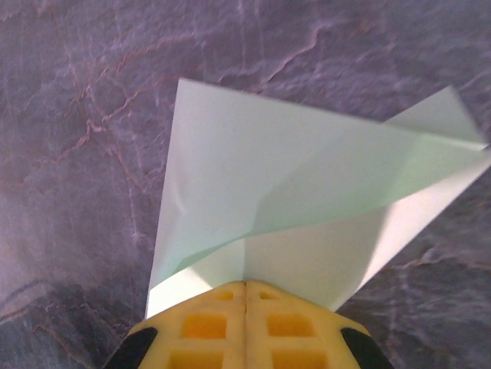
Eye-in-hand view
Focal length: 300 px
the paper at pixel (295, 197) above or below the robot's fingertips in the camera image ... Above.
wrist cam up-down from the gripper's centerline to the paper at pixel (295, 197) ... Up 33 mm.
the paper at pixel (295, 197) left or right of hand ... Right.
